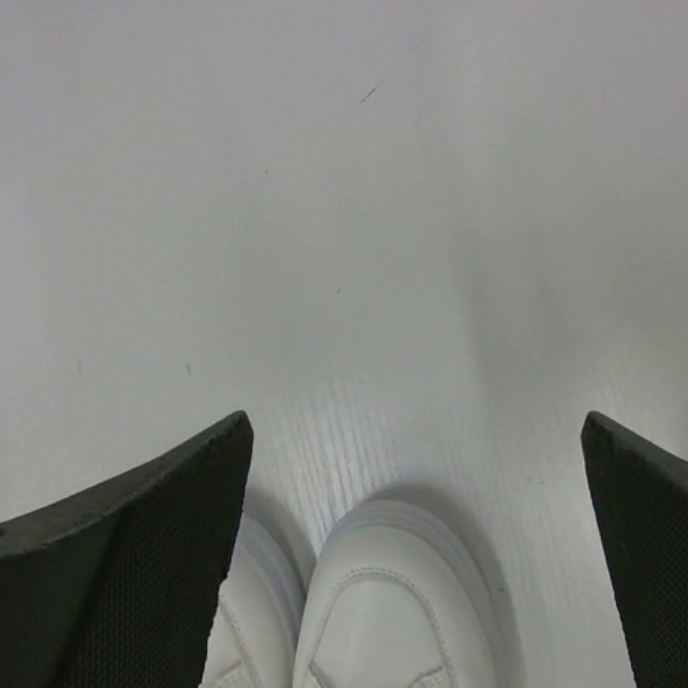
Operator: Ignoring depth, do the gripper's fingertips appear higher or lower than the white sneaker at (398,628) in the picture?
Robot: Higher.
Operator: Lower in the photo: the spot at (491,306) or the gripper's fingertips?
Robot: The gripper's fingertips.
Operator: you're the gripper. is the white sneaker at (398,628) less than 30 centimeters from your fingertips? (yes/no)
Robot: Yes.
